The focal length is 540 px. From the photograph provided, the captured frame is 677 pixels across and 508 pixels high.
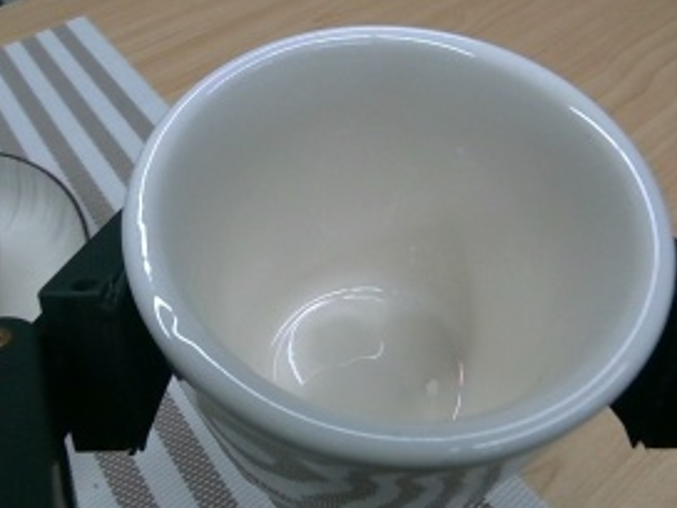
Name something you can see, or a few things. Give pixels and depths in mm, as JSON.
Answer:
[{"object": "white cup", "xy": [394, 272], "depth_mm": 135}, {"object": "striped placemat", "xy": [118, 496], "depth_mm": 192}]

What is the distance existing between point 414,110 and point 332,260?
0.04m

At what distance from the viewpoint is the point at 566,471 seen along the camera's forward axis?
19.1 centimetres

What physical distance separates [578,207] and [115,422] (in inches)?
3.22

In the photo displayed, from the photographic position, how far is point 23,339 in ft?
0.23

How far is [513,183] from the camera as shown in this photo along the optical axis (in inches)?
4.03

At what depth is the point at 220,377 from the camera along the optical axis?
6.4 centimetres

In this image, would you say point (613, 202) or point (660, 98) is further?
point (660, 98)

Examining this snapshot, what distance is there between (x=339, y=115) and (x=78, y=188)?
0.23 m

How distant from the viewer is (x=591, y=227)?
0.09 metres

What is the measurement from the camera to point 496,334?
11.2 centimetres

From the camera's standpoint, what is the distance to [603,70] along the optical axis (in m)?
0.32

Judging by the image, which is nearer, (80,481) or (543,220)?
(543,220)

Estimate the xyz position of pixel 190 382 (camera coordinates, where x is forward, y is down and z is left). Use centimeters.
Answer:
(6.7, 1.6, 1.8)

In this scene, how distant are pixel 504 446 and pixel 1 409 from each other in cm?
5.7

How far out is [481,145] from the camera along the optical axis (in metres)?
0.10

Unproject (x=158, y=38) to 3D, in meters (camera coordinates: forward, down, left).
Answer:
(0.367, -0.148, 0.124)

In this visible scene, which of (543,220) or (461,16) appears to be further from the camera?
(461,16)
